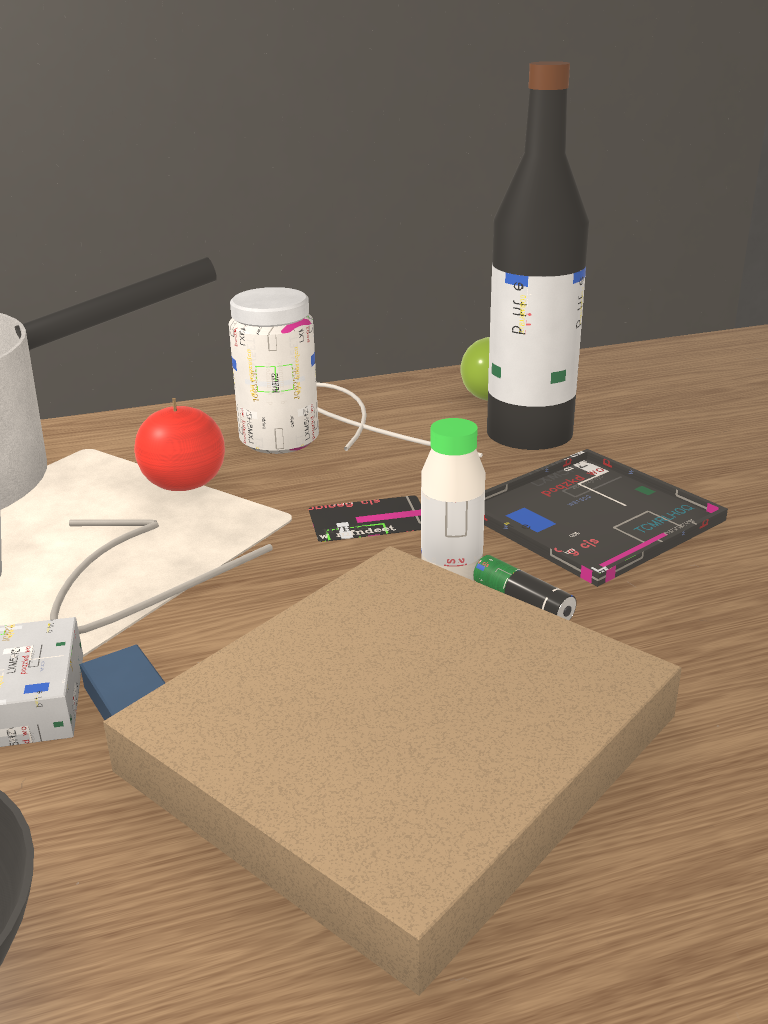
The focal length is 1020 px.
how far is the bottle located at 453,498 from the box located at 396,751 in real life
Reply in plain English. -> That's roughly 20.9 cm.
Give an estimate of the distance between the tray located at 596,515 and the spot at pixel 288,745. Reply in plain English. -> Close to 35.4 cm.
Which of these is closer to the viewer: the box located at 396,751 or the bottle located at 453,498? Reply in plain English. -> The box is nearer.
Estimate the distance from the camera to the tray located at 596,515. Reply in plain English. -> It's about 76.6 cm away.
